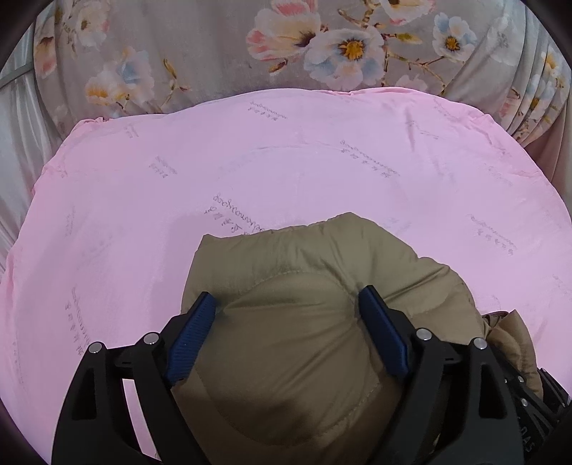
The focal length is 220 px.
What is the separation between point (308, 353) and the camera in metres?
0.099

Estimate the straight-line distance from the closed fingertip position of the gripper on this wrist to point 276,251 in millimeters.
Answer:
24

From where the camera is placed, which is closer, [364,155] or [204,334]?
[204,334]

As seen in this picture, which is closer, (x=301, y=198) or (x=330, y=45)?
(x=301, y=198)

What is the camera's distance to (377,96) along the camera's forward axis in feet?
1.532

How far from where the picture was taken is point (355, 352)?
0.098 m

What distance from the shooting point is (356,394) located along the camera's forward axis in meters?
0.083

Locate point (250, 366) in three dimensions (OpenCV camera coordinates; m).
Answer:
(-0.018, 0.069, 0.098)

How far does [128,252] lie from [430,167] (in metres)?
0.467

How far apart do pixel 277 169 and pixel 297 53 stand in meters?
0.361

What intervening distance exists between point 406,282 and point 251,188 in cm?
22.4

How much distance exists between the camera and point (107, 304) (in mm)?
178

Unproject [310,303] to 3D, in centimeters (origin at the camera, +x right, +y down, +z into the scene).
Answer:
(1.4, 4.0, 11.8)

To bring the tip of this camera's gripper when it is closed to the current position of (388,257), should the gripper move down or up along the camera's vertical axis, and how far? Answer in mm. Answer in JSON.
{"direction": "up", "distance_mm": 19}

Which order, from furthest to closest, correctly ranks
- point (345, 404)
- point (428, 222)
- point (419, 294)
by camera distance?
1. point (428, 222)
2. point (419, 294)
3. point (345, 404)

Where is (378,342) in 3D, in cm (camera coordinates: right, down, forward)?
(4.3, 5.1, 8.7)

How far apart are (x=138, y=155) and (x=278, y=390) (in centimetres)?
48.3

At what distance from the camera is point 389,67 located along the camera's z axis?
41.9cm

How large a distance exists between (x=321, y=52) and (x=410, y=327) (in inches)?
22.97

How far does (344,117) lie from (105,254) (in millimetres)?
481

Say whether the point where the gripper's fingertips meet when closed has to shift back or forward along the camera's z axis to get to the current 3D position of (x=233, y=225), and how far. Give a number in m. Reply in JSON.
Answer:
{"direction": "forward", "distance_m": 0.116}

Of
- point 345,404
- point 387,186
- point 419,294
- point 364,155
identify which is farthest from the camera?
point 364,155

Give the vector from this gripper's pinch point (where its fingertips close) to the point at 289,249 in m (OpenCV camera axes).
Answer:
(0.002, -0.025, 0.003)

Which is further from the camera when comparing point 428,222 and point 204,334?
point 428,222

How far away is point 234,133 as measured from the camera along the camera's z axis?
0.379 metres

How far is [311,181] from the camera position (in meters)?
0.287

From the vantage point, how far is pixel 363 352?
0.098m
